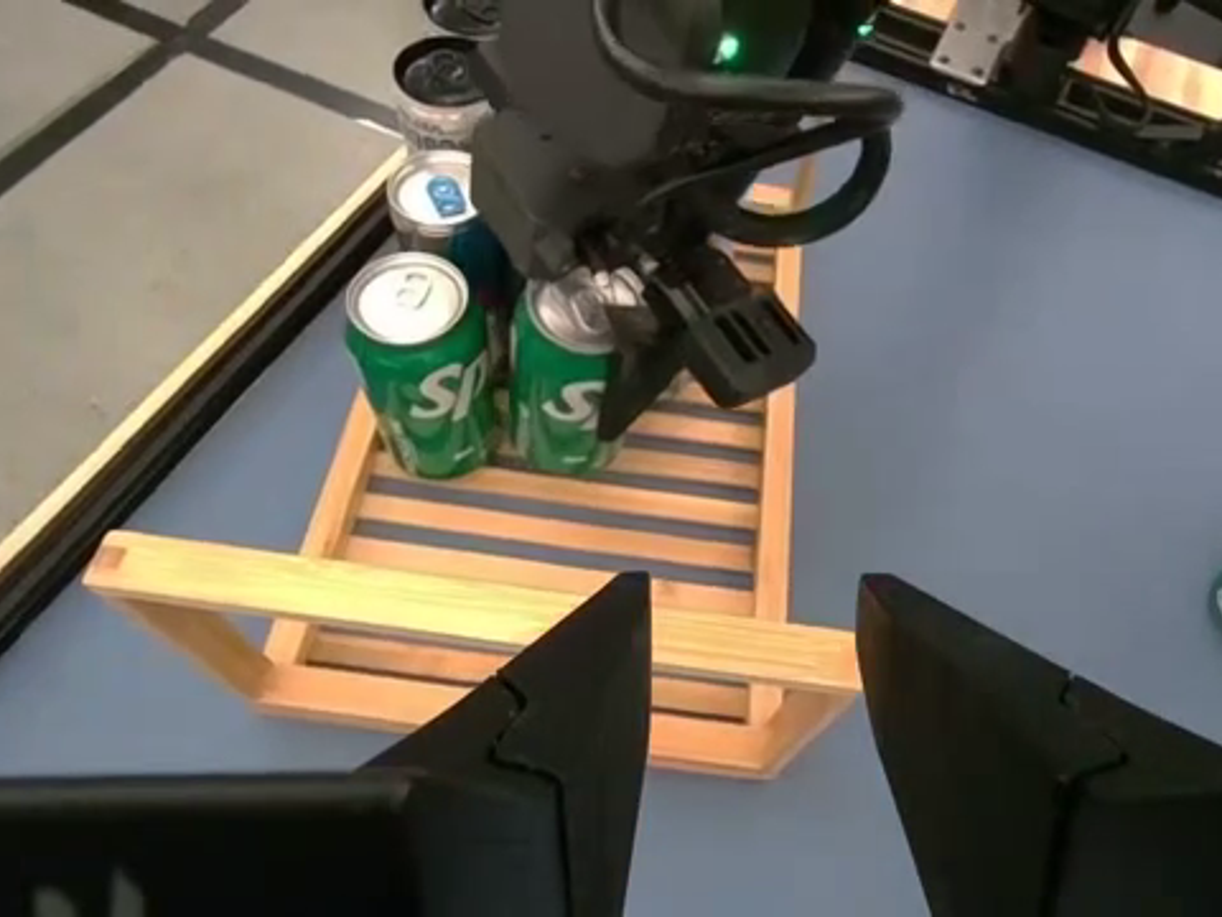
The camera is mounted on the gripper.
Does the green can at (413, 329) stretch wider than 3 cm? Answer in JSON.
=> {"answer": true}
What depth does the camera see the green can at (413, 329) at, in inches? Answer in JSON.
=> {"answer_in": 14.6}
